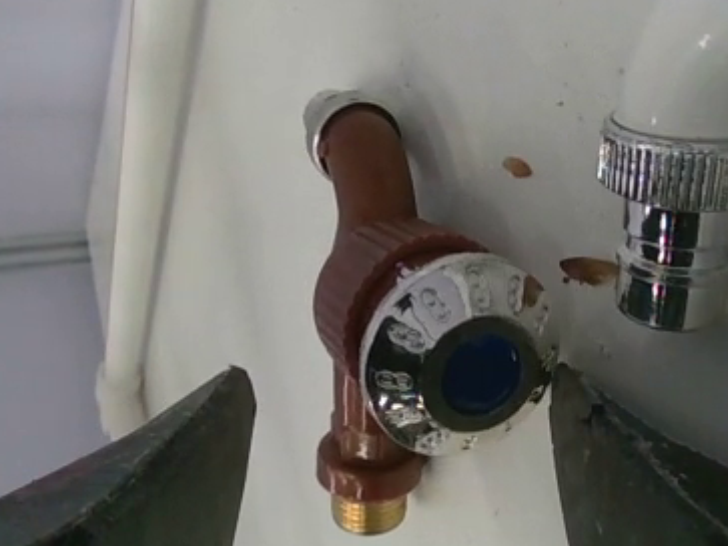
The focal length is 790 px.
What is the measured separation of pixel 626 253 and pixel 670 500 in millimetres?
38

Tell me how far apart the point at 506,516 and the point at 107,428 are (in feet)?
1.711

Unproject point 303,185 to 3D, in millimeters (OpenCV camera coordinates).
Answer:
(-20, -29, 265)

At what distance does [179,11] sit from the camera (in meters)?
0.349

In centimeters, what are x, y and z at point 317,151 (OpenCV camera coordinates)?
(-1.1, -3.0, 19.7)

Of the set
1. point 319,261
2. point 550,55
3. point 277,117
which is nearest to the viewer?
point 550,55

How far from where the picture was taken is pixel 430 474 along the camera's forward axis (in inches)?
8.08

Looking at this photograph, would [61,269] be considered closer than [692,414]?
No

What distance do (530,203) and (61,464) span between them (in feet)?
2.750

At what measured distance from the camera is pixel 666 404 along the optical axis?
0.125 metres

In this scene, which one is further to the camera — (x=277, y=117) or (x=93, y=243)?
(x=93, y=243)

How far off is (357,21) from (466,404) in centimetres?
12.2

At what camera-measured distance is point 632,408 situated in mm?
133

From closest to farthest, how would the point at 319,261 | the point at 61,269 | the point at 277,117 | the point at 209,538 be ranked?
the point at 209,538 < the point at 319,261 < the point at 277,117 < the point at 61,269

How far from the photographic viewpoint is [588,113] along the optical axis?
135mm

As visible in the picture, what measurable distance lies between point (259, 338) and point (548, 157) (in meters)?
0.208

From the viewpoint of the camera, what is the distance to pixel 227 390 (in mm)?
132

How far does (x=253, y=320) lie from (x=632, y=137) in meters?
0.253

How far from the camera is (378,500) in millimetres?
186

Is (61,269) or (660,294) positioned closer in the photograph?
(660,294)

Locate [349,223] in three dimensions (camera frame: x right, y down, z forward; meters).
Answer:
(-0.003, -0.011, 0.170)

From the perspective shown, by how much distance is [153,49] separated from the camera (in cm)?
35.9

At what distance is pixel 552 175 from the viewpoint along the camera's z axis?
0.480 feet
